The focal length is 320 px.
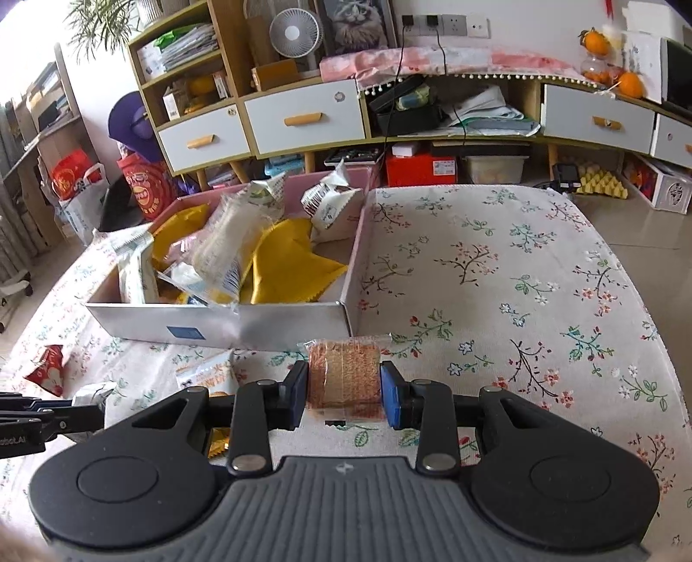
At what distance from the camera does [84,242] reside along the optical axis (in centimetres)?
136.8

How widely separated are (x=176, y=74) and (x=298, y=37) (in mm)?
476

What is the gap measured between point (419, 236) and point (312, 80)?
0.81 metres

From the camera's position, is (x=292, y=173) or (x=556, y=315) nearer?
(x=556, y=315)

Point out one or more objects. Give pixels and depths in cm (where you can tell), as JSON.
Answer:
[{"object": "grey cardboard box", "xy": [242, 324], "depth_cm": 20.5}, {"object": "white-and-orange biscuit packet", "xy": [208, 374], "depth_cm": 19.8}, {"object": "floral tablecloth", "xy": [498, 281], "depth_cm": 23.4}, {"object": "clear-wrapped brown cracker pack", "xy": [344, 374]}, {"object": "red triangular packet", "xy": [48, 368]}]

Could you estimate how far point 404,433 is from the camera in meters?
0.16

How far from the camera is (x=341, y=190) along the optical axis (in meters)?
0.26

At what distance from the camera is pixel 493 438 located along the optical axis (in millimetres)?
66

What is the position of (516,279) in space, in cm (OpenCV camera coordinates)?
(13.9, -1.2, 23.2)

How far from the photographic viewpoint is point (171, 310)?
208mm

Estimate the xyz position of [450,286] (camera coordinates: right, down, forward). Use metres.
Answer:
(0.082, -0.006, 0.240)

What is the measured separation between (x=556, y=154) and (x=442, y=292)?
3.265 ft

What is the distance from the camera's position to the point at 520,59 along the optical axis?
674 millimetres

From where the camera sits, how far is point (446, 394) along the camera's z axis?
8.5 centimetres

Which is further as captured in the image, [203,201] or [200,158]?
[200,158]

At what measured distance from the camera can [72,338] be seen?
288 millimetres

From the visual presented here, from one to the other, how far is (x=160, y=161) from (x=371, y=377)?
1.47 m
